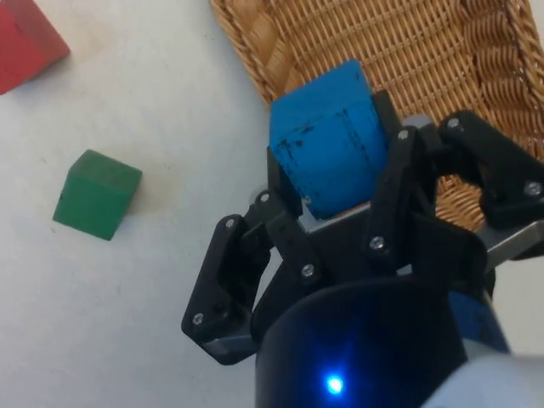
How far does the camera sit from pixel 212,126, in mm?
That's 442mm.
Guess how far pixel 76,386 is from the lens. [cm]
57.4cm from the camera.
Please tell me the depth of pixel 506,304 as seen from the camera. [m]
Around 0.529m.
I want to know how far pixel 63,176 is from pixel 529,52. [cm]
Roughly 38.6cm in a straight line.
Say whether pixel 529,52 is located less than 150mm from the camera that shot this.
no
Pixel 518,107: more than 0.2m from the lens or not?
yes
